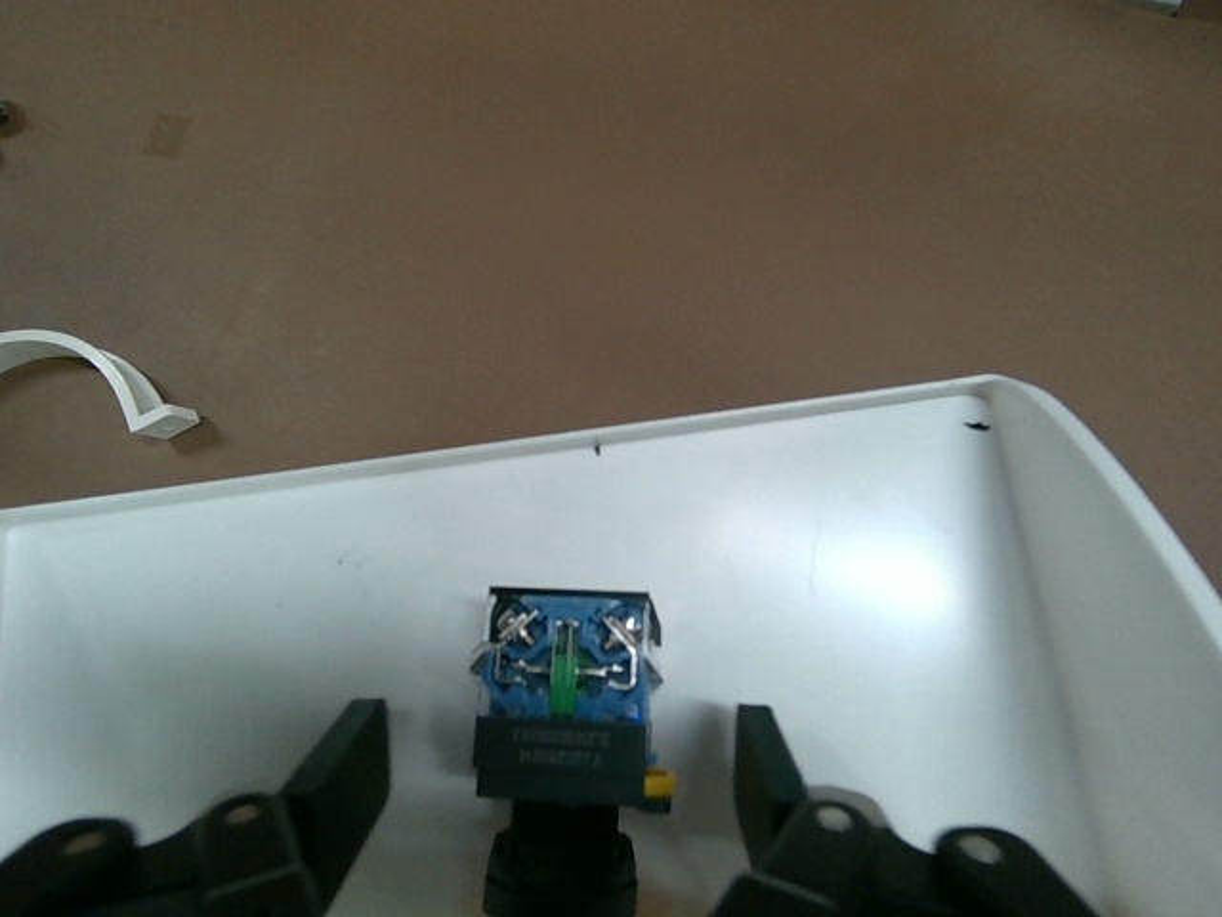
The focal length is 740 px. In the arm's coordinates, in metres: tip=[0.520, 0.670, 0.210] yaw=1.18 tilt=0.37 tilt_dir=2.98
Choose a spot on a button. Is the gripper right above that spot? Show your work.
Button: pixel (568, 715)
Spot straight below the gripper: (567, 730)
Gap right in the image ≈ 0.003 m
Gap up in the image ≈ 0.005 m
Image right, in the arm's axes = (cos(yaw), sin(yaw)) = (cos(1.18), sin(1.18)) = (0.381, 0.925)
Image up, in the arm's axes = (-sin(yaw), cos(yaw)) = (-0.925, 0.381)
Move = gap right · image right + gap up · image up = 0.003 · (0.381, 0.925) + 0.005 · (-0.925, 0.381) = (-0.003, 0.005) m
New position = tip + move = (0.520, 0.670) + (-0.003, 0.005) = (0.517, 0.675) m
Distance to move = √((-0.003)² + 0.005²) = 0.006 m
Lined up (within 0.02 m)? 0.006 < 0.02, so yes
